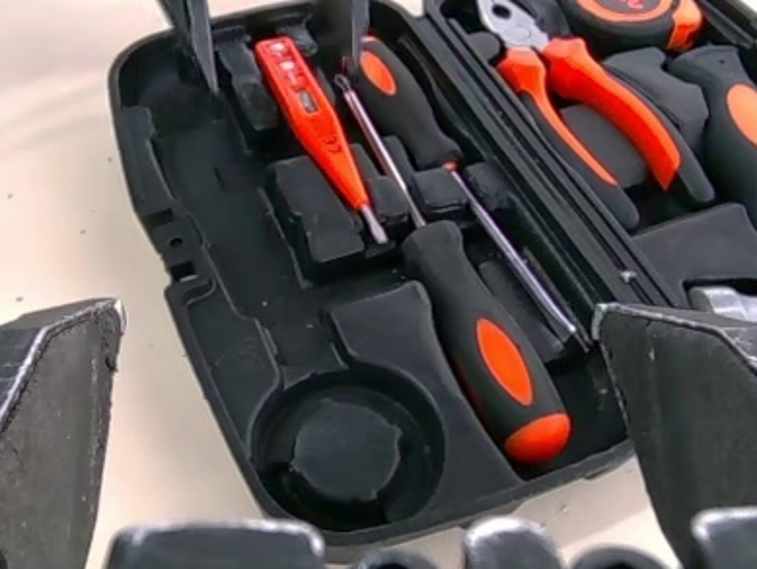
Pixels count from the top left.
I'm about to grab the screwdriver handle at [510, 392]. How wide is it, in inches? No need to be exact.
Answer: 1 in
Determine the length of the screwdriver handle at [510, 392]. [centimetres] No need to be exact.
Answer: 9 cm
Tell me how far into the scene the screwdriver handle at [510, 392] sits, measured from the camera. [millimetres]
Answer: 239 mm
